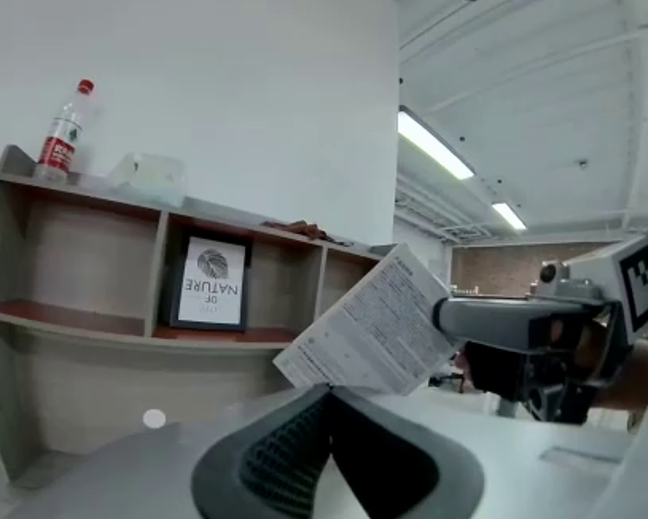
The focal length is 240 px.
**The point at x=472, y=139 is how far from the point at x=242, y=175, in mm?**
2850 mm.

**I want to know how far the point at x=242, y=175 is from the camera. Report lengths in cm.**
56.0 cm.

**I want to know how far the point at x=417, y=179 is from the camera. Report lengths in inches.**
133.1 in.

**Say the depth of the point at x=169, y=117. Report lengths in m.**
0.467 m.

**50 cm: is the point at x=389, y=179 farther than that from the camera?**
Yes.

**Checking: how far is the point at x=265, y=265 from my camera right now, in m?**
0.585 m.

